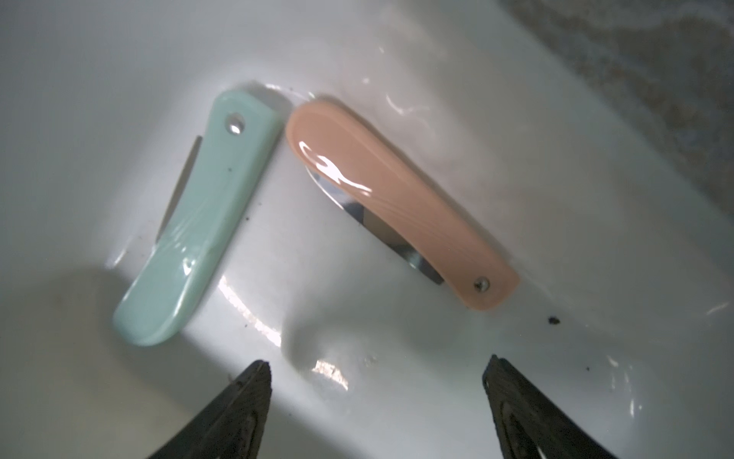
distance camera to the surface at column 374, row 259	10 centimetres
estimated depth of the surface at column 83, row 325	10 centimetres
the surface at column 576, row 77 distance to camera	10 centimetres
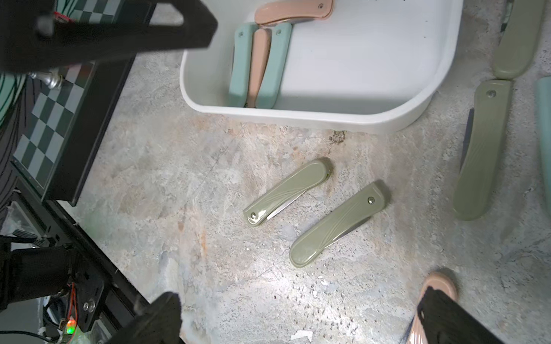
distance camera to the surface at column 457, row 219	18 centimetres
estimated depth of the surface at column 462, row 178	17 centimetres
the surface at column 414, row 38 distance to camera	20 centimetres
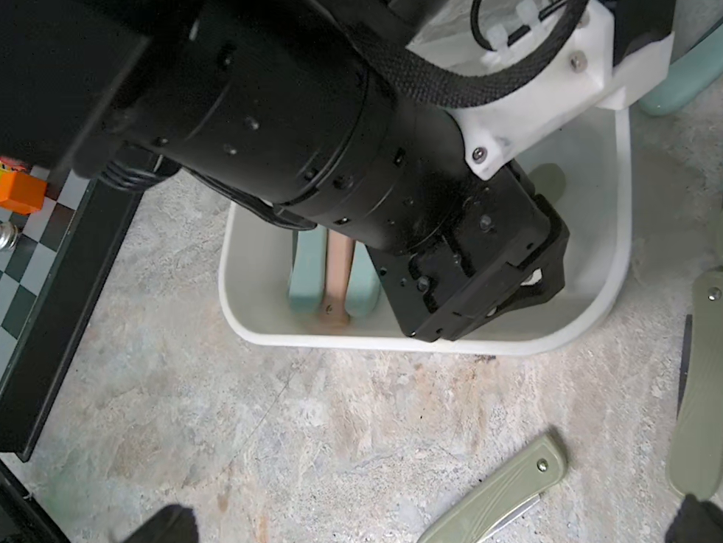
distance camera to the surface at column 714, row 497	21 centimetres
estimated depth of the surface at column 665, row 495	22 centimetres
the surface at column 247, row 493 distance to camera	35 centimetres
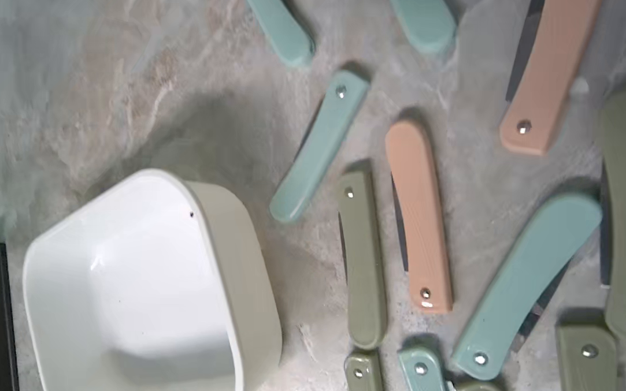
distance camera to the surface at column 303, row 388	26 centimetres
estimated depth of the surface at column 295, row 103	26 centimetres
the surface at column 507, row 104 distance to camera	21 centimetres
